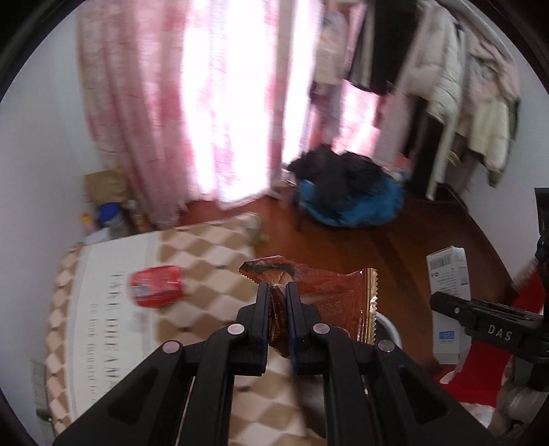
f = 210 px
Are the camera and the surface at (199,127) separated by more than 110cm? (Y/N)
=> N
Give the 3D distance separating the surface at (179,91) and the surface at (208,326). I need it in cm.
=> 84.1cm
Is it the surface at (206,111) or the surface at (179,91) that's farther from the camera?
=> The surface at (206,111)
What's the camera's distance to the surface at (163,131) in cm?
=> 73.0cm
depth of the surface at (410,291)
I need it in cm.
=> 84.4cm
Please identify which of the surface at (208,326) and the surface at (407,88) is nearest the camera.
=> The surface at (208,326)
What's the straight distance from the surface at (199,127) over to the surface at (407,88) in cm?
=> 92.4cm
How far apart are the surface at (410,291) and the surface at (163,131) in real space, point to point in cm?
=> 134.7cm
